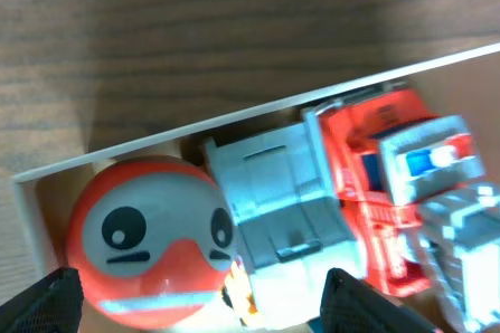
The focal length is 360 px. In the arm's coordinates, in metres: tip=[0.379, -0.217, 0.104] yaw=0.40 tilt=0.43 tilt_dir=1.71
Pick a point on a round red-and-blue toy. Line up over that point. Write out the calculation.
Round red-and-blue toy: pixel (150, 238)
Spot straight below the gripper: (185, 256)
Gap right in the picture ≈ -0.012 m
Gap up in the picture ≈ 0.006 m
Picture right, in the arm's axes = (cos(yaw), sin(yaw)) = (cos(0.40), sin(0.40)) = (0.921, 0.389)
Picture up, in the arm's axes = (-sin(yaw), cos(yaw)) = (-0.389, 0.921)
Move = gap right × picture right + gap up × picture up = -0.012 × (0.921, 0.389) + 0.006 × (-0.389, 0.921) = (-0.013, 0.001) m
New position = tip + move = (0.379, -0.217) + (-0.013, 0.001) = (0.366, -0.216) m
Length of the move = √((-0.013)² + 0.001²) = 0.013 m
Lined up to begin with (within 0.02 m)? 0.013 < 0.02, so yes
